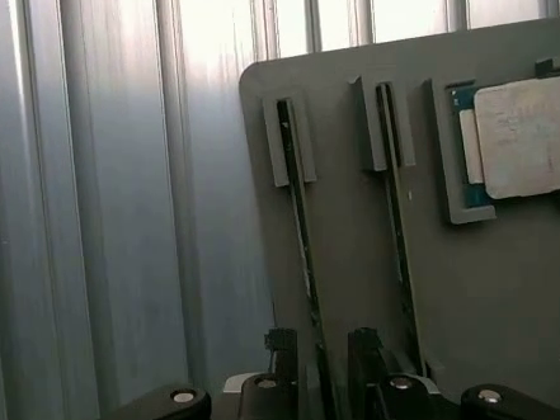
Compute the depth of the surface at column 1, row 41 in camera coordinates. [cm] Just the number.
20.3
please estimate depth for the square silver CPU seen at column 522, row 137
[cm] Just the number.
18.4
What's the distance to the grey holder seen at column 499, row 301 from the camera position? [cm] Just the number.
20.3
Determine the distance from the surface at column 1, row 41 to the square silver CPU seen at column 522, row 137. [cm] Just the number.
21.0
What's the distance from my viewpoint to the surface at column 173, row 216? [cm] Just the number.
20.8
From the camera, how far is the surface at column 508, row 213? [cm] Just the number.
19.9
